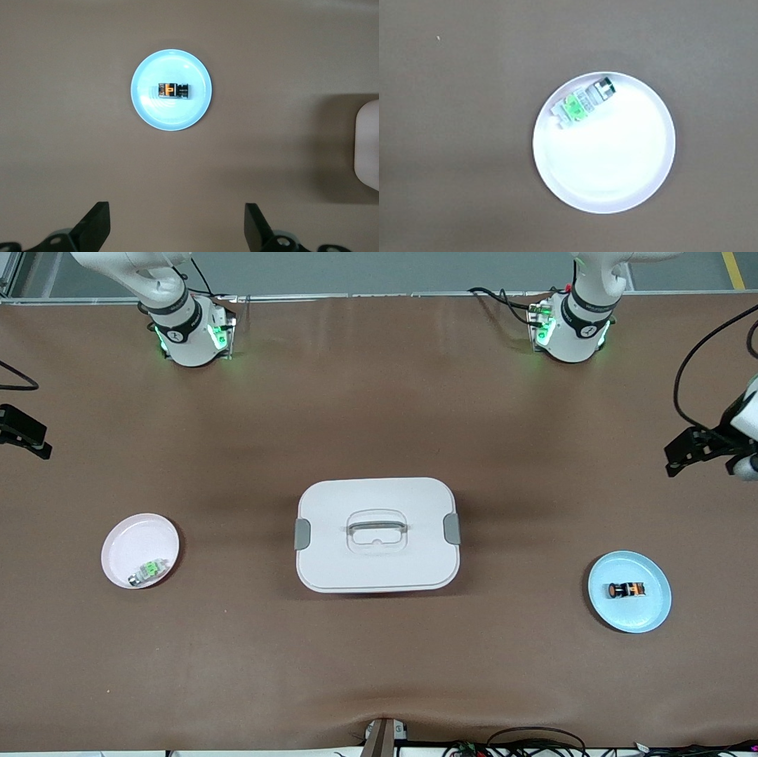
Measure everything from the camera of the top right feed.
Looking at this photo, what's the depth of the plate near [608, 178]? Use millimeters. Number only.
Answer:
620
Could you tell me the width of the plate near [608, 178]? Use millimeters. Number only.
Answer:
186
